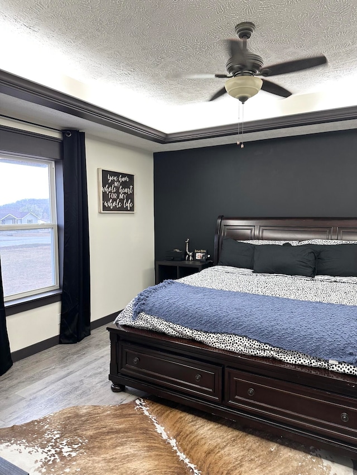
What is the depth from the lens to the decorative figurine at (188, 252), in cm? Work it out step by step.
Opposite edges: (188, 238), (189, 260)
Physical size across the view ≈ 32.5 cm
Size in pixels = √((189 − 188)² + (260 − 238)²) = 22 px
Focal length ≈ 330 px
Depth = focal length × physical size / size in pixels = 330 × 32.5 / 22 = 487.5 cm
